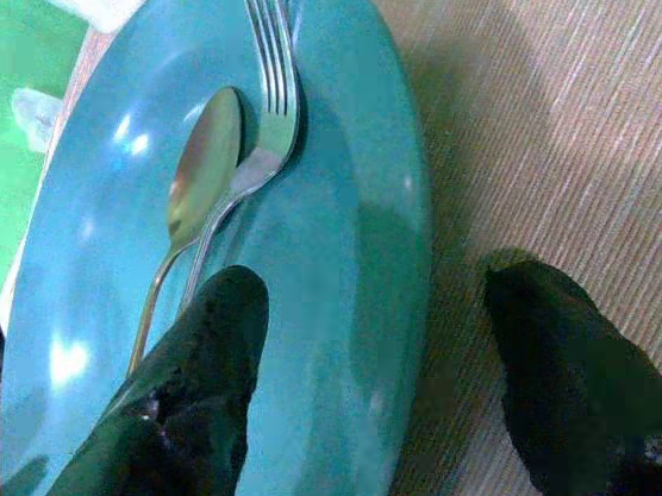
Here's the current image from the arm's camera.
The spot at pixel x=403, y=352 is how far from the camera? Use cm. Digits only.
8.7
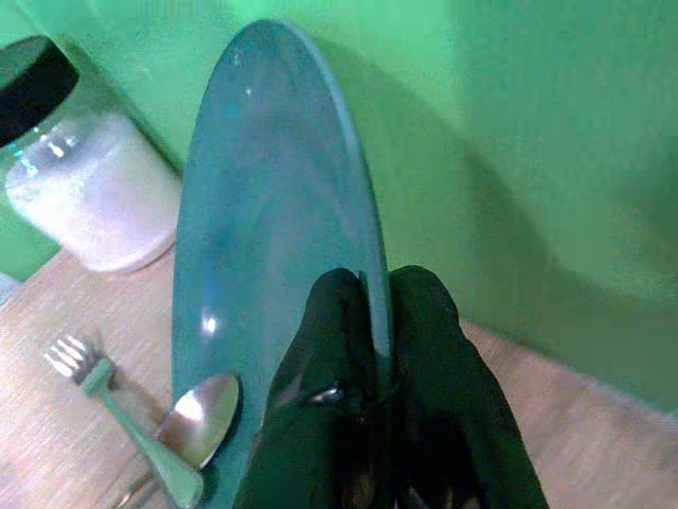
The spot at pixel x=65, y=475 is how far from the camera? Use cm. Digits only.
26.7
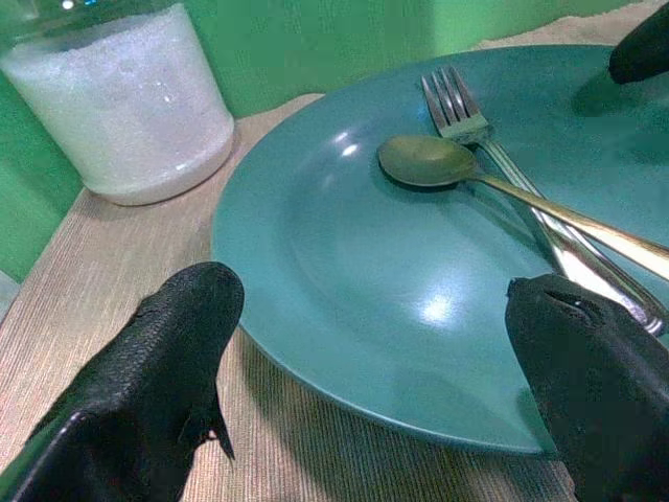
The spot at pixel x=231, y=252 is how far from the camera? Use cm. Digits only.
17.1
